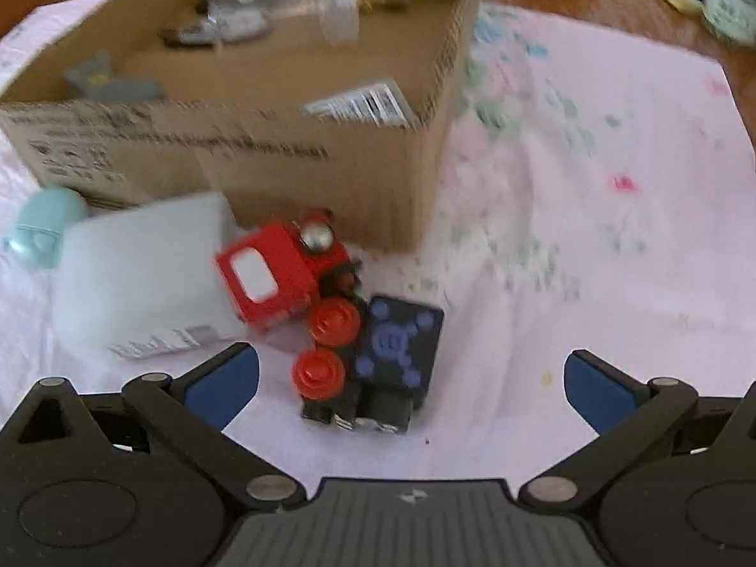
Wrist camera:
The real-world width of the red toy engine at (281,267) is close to 4.4 cm.
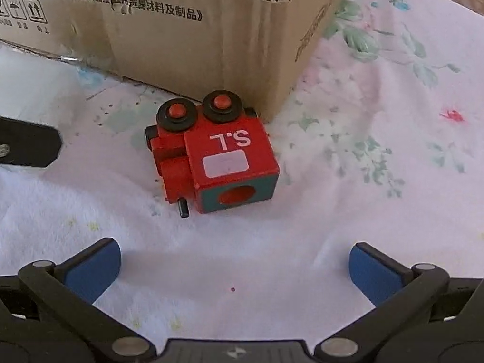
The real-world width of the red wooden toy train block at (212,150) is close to 4.9 cm.
